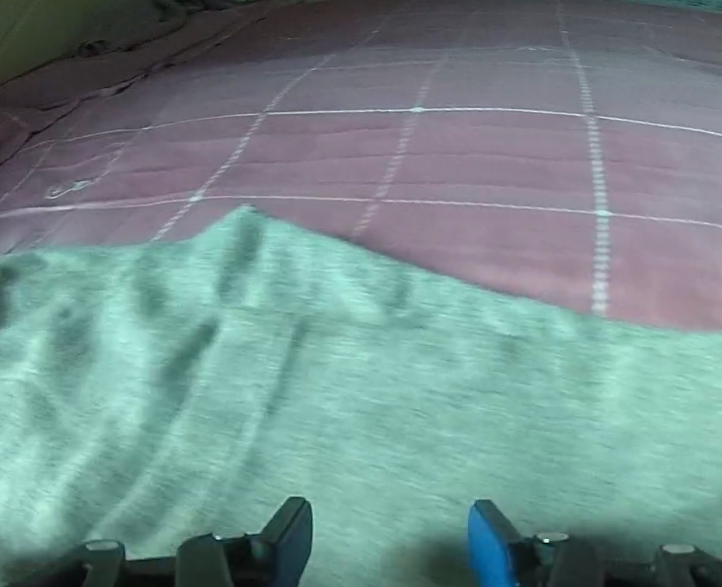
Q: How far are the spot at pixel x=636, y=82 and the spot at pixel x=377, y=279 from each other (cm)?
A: Around 43.4cm
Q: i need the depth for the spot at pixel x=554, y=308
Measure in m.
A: Around 0.254m
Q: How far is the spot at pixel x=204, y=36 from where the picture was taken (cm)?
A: Around 109.1cm
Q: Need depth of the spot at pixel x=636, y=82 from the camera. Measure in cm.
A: Around 53.4cm
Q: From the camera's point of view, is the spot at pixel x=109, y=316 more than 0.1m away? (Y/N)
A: Y
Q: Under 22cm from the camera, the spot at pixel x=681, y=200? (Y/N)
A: N
